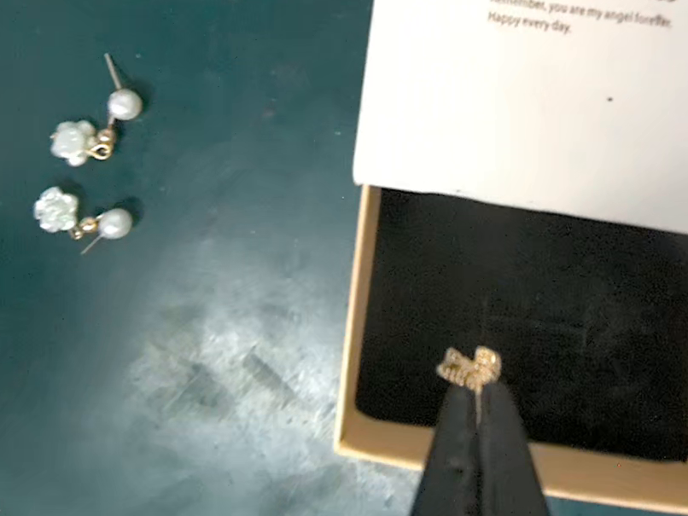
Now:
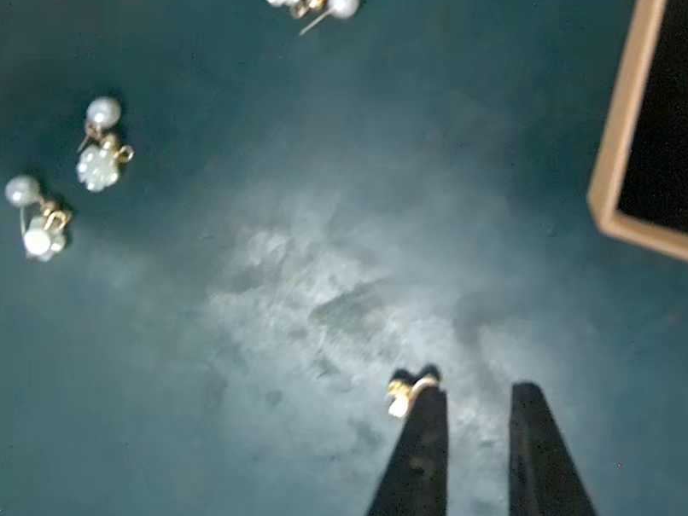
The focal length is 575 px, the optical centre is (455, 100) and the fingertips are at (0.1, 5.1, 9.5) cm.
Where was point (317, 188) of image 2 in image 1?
[112, 405]
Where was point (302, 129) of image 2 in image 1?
[94, 344]
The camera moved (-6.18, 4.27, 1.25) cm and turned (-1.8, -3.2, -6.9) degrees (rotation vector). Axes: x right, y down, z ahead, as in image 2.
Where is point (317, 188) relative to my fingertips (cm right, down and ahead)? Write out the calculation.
In image 1: (112, 405)
Lens distortion: small
With the camera's turn undone = (112, 405) rotated by (1.8, 3.2, 6.9) degrees = (128, 334)
Disparity in x = 128 - 317 = -189 px
Pixels from centre = 128 - 455 = -327 px
Depth = (focal length * move right - pixels from centre * move ahead) / disparity = (575 * (-6.18) - (-327) * 1.25) / (-189) = (-3553.5 - (-408.75)) / (-189) = -3144.75 / (-189) = 16.6 cm
Right of the camera = (x - centre x) * depth / focal length = (317 - 455) * 16.6 / 575 = -4.0 cm
Down from the camera = (y - centre y) * depth / focal length = (188 - 100) * 16.6 / 575 = 2.5 cm
Offset = (right, down, depth) - fingertips = (-4.0, 2.5, 16.6) - (0.1, 5.1, 9.5) = (-4.1, -2.6, 7.1) cm
Between the fingers? no
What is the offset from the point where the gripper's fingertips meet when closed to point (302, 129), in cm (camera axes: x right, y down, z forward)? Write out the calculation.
In image 1: (94, 344)
Lens distortion: small
With the camera's turn undone = (94, 344) rotated by (1.8, 3.2, 6.9) degrees = (117, 274)
Disparity in x = 117 - 302 = -185 px
Pixels from centre = 117 - 455 = -338 px
Depth = (focal length * move right - pixels from centre * move ahead) / disparity = (575 * (-6.18) - (-338) * 1.25) / (-185) = (-3553.5 - (-422.5)) / (-185) = -3131 / (-185) = 16.9 cm
Right of the camera = (x - centre x) * depth / focal length = (302 - 455) * 16.9 / 575 = -4.5 cm
Down from the camera = (y - centre y) * depth / focal length = (129 - 100) * 16.9 / 575 = 0.9 cm
Offset = (right, down, depth) - fingertips = (-4.5, 0.9, 16.9) - (0.1, 5.1, 9.5) = (-4.6, -4.2, 7.4) cm
Between the fingers? no
